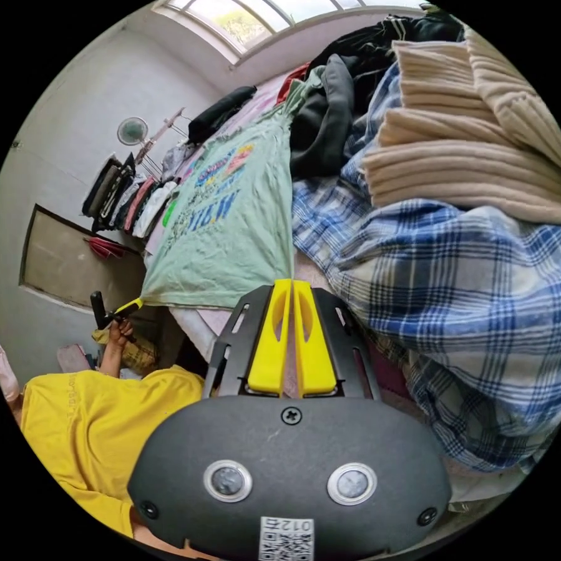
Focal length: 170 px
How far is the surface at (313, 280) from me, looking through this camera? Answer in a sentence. That's 24.0 centimetres.
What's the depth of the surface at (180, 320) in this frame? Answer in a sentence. It's 39.9 centimetres away.
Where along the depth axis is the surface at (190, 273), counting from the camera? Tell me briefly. Roughly 42.4 centimetres.
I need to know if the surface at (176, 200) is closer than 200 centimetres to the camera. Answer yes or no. yes
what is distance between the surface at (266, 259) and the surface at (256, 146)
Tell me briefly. 48.7 centimetres or so.
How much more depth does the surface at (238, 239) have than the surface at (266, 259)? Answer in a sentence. The surface at (238, 239) sits 6.7 centimetres further back.
